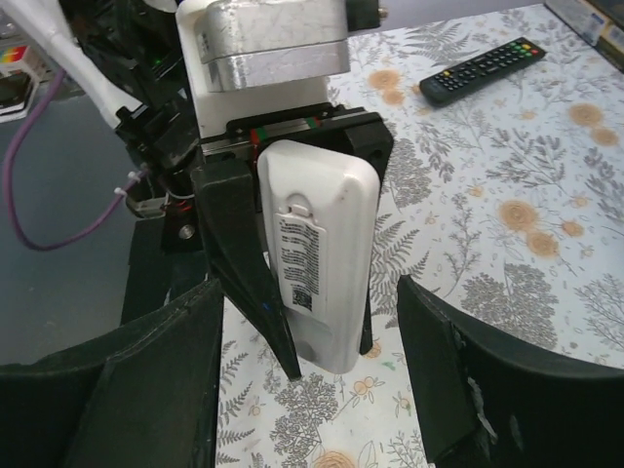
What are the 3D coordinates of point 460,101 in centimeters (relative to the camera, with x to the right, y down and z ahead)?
(20.2, -18.6, 51.9)

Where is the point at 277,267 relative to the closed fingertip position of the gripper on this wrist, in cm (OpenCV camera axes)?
(-1.5, -0.6, 2.6)

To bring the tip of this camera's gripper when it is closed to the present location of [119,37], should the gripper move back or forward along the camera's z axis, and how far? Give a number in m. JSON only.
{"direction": "forward", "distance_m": 0.071}

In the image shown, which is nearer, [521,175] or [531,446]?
[531,446]

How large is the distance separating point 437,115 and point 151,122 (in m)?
0.358

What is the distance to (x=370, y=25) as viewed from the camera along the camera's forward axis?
0.124 m

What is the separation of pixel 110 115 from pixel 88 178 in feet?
0.744

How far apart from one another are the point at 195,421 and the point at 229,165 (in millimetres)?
91

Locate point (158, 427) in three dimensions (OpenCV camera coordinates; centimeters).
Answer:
(-3.6, 4.4, 8.9)

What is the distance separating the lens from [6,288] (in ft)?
1.585

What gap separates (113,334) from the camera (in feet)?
0.295

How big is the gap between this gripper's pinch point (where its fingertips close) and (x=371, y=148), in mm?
67

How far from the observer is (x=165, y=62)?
233 millimetres

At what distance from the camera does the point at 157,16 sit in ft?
0.594

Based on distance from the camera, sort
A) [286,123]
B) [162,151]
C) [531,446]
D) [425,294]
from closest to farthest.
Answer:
[531,446]
[425,294]
[286,123]
[162,151]

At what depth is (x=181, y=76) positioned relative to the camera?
24.7 centimetres

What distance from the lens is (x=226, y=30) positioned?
0.104 meters

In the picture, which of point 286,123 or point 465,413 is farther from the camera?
point 286,123

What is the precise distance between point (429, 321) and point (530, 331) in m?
0.316

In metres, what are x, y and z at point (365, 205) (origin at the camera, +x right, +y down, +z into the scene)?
(0.019, -0.012, 0.139)

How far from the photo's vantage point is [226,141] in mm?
158

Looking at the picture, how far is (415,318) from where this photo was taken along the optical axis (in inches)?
4.81

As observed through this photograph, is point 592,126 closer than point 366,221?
No

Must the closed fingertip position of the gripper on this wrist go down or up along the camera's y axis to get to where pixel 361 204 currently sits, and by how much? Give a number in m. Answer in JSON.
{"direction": "up", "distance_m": 0.031}

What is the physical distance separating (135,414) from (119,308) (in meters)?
0.415

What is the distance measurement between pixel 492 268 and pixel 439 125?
0.211m

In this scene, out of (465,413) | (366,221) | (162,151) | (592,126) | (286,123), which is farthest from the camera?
(592,126)
